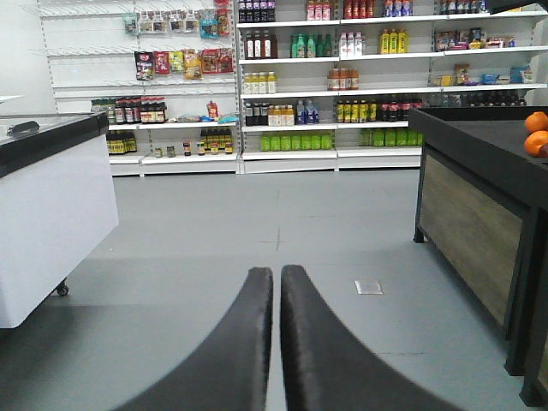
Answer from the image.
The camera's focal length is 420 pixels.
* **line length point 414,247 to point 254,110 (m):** 2.17
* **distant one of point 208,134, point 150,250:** point 208,134
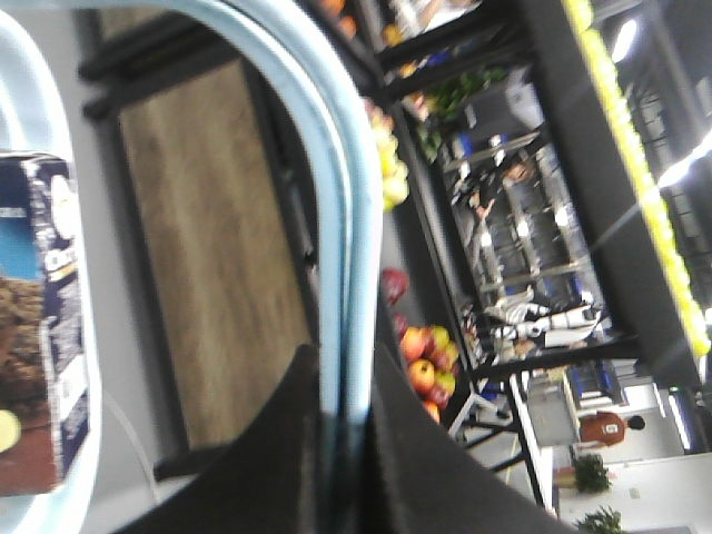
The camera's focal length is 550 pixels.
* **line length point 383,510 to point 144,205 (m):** 1.56
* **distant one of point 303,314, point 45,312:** point 303,314
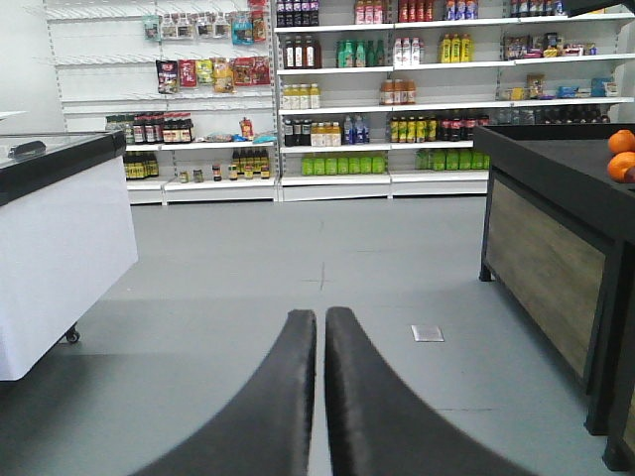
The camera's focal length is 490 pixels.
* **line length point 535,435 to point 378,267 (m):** 1.30
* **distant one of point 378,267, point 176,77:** point 176,77
